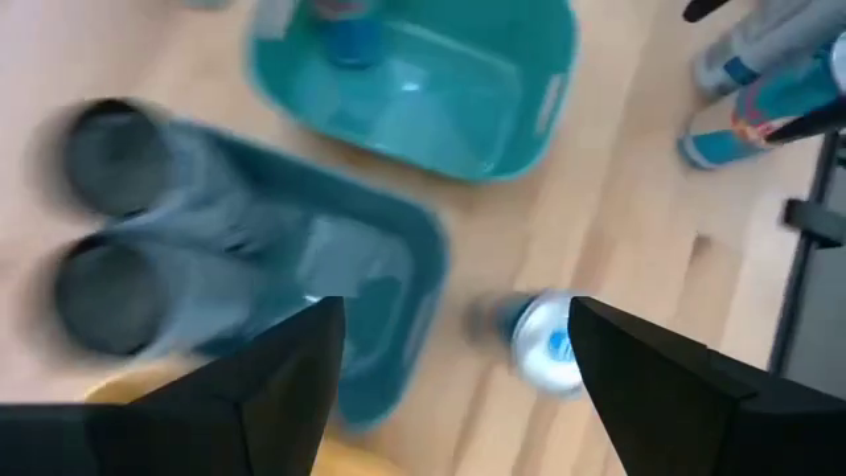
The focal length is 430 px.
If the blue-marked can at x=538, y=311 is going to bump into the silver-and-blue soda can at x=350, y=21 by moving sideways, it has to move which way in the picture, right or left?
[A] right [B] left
B
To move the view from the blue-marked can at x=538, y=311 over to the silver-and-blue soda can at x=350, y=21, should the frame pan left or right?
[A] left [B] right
A
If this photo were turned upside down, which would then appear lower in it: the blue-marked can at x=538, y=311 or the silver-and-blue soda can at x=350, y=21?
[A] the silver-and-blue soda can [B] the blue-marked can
A
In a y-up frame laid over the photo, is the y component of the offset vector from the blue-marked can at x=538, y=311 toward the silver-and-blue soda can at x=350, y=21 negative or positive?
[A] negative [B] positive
B
